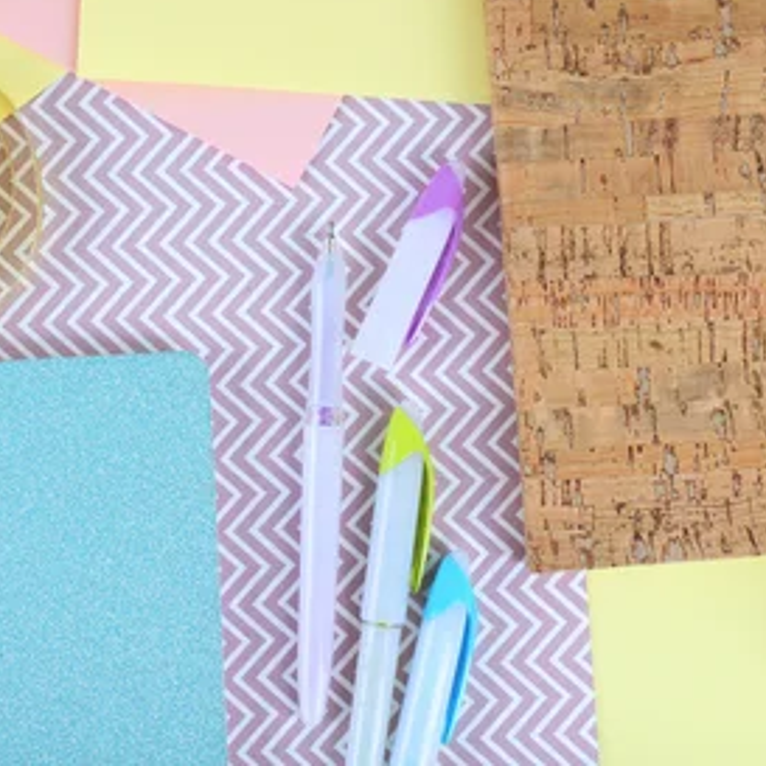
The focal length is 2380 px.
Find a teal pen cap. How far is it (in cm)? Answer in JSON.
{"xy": [436, 607], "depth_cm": 65.6}
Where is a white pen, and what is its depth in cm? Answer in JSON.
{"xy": [318, 486], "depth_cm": 65.8}
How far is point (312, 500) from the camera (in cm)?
65.8
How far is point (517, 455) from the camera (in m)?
0.67
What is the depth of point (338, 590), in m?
0.67
